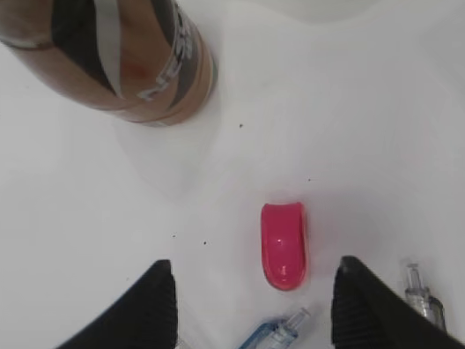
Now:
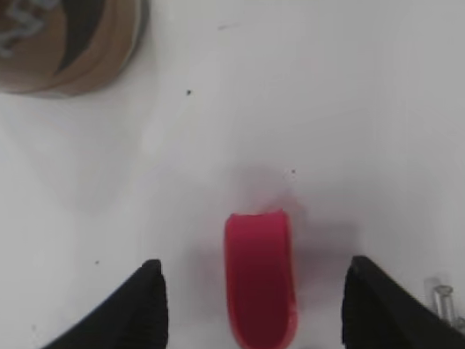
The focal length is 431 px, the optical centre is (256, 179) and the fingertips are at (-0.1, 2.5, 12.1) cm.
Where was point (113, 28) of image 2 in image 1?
[198, 85]
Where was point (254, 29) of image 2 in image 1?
[285, 84]
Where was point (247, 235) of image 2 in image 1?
[275, 219]
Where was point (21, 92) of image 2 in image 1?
[139, 122]
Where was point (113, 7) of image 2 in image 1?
[199, 75]
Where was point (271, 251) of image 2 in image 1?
[290, 230]
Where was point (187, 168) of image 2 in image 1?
[237, 173]
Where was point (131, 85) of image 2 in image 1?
[204, 119]
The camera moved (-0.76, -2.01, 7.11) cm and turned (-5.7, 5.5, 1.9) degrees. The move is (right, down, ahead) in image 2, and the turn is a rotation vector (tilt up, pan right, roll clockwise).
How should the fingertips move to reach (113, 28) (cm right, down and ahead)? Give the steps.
Match in image 1: (198, 85)
Lens distortion: small
Without the rotation = (198, 85) rotated by (5.7, -5.5, -1.9) degrees = (149, 40)
Disparity in x = 149 - 113 = 36 px
Pixels from centre = 149 - 256 = -107 px
Depth = (focal length · move right - pixels from centre · move ahead) / disparity = (431 · (-0.76) - (-107) · 7.11) / 36 = (-327.56 - (-760.77)) / 36 = 433.21 / 36 = 12.0 cm
Right of the camera = (x - centre x) · depth / focal length = (113 - 256) · 12.0 / 431 = -4.0 cm
Down from the camera = (y - centre y) · depth / focal length = (28 - 179) · 12.0 / 431 = -4.2 cm
From the fingertips = (right, down, depth) - fingertips = (-4.0, -4.2, 12.0) - (-0.1, 2.5, 12.1) = (-3.9, -6.7, -0.1) cm
Would closing now pinch that exact spot? no
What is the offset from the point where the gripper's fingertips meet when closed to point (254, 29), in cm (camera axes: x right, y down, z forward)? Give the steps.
Match in image 1: (285, 84)
Lens distortion: small
Without the rotation = (285, 84) rotated by (5.7, -5.5, -1.9) degrees = (240, 38)
Disparity in x = 240 - 254 = -14 px
Pixels from centre = 240 - 256 = -16 px
Depth = (focal length · move right - pixels from centre · move ahead) / disparity = (431 · (-0.76) - (-16) · 7.11) / (-14) = (-327.56 - (-113.76)) / (-14) = -213.8 / (-14) = 15.3 cm
Right of the camera = (x - centre x) · depth / focal length = (254 - 256) · 15.3 / 431 = -0.1 cm
Down from the camera = (y - centre y) · depth / focal length = (29 - 179) · 15.3 / 431 = -5.3 cm
From the fingertips = (right, down, depth) - fingertips = (-0.1, -5.3, 15.3) - (-0.1, 2.5, 12.1) = (0.0, -7.8, 3.2) cm
Would closing now pinch that exact spot? no
